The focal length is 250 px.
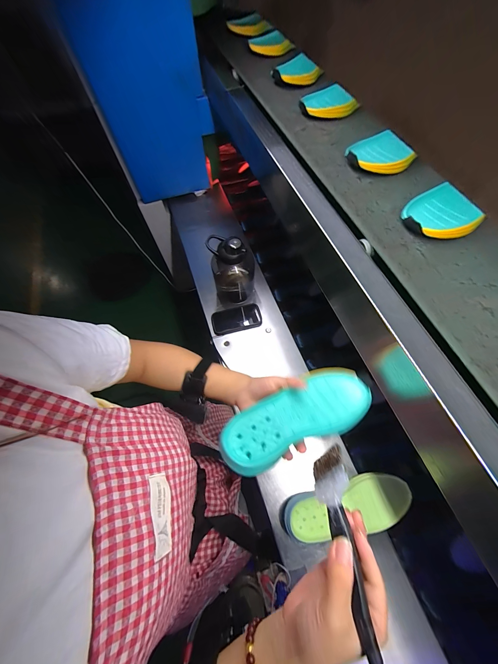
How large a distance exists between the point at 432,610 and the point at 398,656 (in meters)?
0.143

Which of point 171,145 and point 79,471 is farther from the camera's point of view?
point 171,145

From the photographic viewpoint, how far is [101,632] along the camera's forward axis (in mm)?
166

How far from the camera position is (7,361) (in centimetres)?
18.0

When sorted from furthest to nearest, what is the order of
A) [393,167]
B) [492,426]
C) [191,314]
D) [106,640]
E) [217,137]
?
[191,314]
[217,137]
[393,167]
[492,426]
[106,640]

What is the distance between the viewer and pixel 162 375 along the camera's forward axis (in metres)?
0.399

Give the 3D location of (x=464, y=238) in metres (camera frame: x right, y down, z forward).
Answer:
(0.324, -0.140, 0.369)

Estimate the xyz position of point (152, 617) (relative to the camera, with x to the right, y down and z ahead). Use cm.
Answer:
(-7.9, 23.2, 20.0)

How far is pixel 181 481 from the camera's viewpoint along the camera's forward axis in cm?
28.3

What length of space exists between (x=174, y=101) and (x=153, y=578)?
1.114m

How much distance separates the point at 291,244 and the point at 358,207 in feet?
1.879

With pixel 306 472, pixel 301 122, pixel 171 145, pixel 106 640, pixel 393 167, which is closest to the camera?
pixel 106 640

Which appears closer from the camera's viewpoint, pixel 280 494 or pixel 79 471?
pixel 79 471

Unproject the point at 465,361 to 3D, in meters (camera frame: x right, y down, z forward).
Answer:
(0.256, 0.035, 0.291)

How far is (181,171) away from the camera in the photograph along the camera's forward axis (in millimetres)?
1221

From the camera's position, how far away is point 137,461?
23.8 cm

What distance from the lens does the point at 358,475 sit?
23.00 inches

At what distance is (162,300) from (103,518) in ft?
5.317

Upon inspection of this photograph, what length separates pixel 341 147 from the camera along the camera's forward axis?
0.483 metres

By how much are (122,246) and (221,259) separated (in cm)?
108.3

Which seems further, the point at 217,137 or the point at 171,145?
the point at 171,145

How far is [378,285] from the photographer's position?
0.334m

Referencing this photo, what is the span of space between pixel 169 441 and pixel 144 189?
4.844 ft
